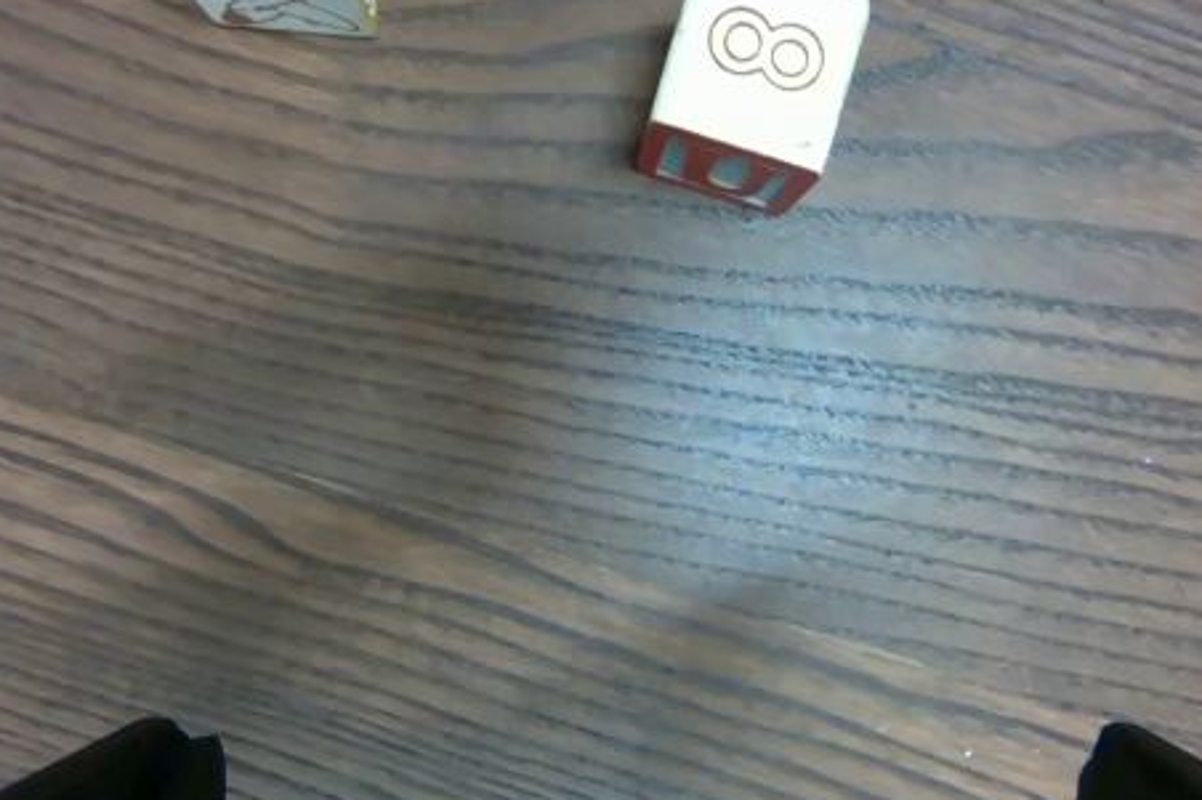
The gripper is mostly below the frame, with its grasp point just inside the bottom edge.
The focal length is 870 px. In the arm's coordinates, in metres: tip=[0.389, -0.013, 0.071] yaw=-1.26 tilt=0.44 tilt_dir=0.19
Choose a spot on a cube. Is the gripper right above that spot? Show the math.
Cube: pixel (764, 49)
Where the gripper would land: (588, 631)
Offset right in the picture: about 0.025 m
Offset up in the picture: about 0.102 m
Picture right, in the arm's axes = (cos(yaw), sin(yaw)) = (cos(-1.26), sin(-1.26)) = (0.306, -0.952)
Picture up, in the arm's axes = (-sin(yaw), cos(yaw)) = (0.952, 0.306)
Move = offset right * picture right + offset up * picture up = 0.025 * (0.306, -0.952) + 0.102 * (0.952, 0.306) = (0.105, 0.007) m
New position = tip + move = (0.389, -0.013) + (0.105, 0.007) = (0.494, -0.006) m
Length of the move = sqrt(0.105^2 + 0.007^2) = 0.105 m
Lined up (within 0.02 m)? 0.105 >= 0.02, so no
